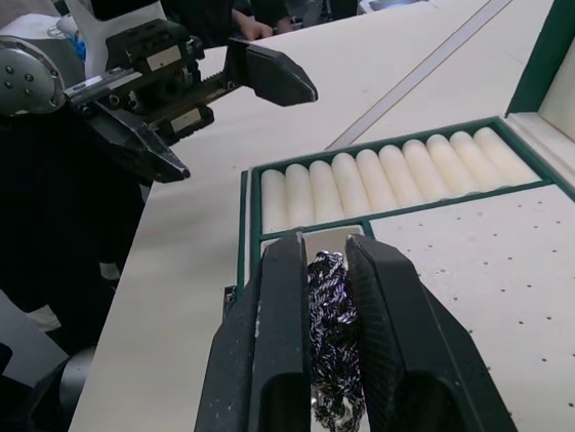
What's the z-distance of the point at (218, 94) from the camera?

~24.9 centimeters

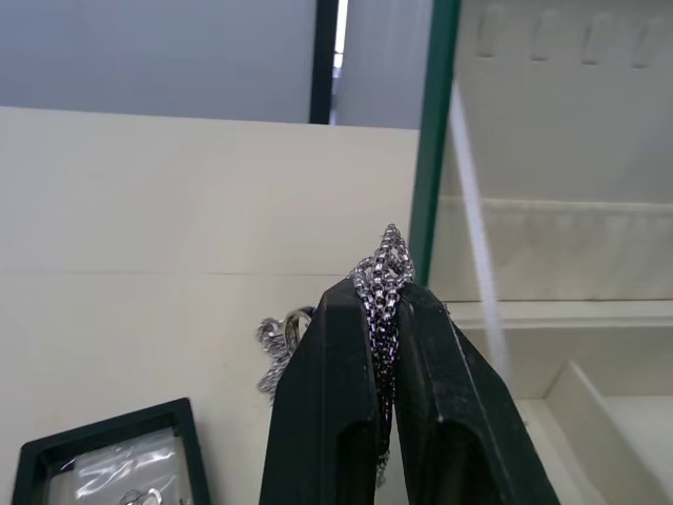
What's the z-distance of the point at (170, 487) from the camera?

~18.4 centimeters

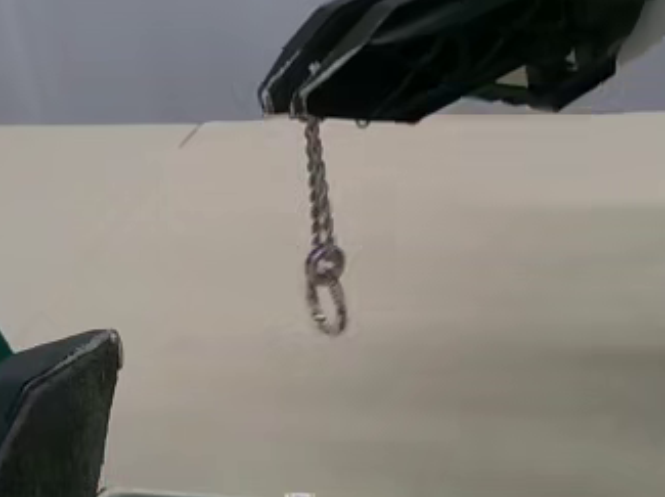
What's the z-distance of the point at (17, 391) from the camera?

~7.5 centimeters

